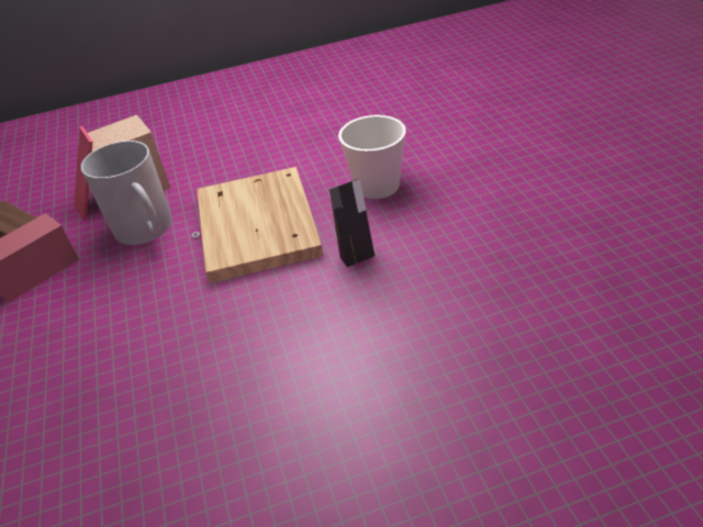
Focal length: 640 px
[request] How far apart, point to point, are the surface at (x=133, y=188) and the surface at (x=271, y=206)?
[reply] 18.4 cm
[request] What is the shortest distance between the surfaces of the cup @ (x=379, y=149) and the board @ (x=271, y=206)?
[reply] 7.1 cm
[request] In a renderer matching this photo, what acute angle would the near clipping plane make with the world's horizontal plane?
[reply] 48°
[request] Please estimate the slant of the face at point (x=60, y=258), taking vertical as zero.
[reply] 0°
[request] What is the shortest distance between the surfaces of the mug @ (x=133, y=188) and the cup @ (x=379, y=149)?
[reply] 25.4 cm
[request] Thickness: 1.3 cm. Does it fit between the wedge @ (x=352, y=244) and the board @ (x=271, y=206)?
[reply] yes
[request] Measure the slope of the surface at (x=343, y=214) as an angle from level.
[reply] 79°
